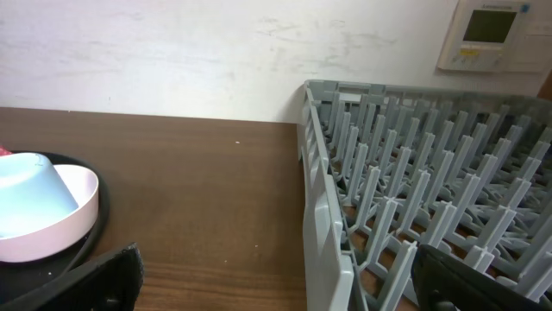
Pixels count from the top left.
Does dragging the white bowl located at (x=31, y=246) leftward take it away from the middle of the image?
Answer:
yes
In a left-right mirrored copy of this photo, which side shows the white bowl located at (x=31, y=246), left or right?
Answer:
right
